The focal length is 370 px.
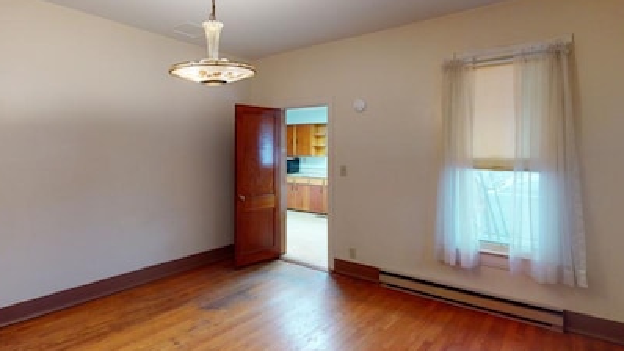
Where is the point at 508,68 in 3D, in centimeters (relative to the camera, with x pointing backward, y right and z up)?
(-341, 164, 92)

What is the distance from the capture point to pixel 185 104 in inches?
166

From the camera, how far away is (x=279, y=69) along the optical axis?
15.9 feet

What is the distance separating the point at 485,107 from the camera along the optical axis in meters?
3.51

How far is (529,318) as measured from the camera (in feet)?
11.0

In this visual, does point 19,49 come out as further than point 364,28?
No

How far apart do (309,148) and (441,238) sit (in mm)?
5831

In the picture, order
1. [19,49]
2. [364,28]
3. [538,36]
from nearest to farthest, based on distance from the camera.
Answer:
[19,49] < [538,36] < [364,28]

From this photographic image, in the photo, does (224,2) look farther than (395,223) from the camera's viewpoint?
No

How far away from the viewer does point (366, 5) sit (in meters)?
3.36

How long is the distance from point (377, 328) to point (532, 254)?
140 centimetres

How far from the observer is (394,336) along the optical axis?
2.97 meters

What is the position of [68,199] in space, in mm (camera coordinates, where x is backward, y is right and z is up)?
(-3115, -2289, -225)

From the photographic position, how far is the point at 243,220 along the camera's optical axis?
4.55m

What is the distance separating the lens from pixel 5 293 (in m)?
2.69

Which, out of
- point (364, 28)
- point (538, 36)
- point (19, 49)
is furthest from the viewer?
point (364, 28)

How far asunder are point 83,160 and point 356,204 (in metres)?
2.92

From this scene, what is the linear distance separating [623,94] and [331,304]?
9.18 ft

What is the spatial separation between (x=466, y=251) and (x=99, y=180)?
11.7 ft

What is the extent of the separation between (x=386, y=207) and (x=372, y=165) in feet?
1.59

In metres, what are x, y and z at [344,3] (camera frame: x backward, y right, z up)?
(-3.31, 0.25, 1.52)

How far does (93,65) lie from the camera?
326 centimetres

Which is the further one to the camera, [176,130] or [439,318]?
[176,130]
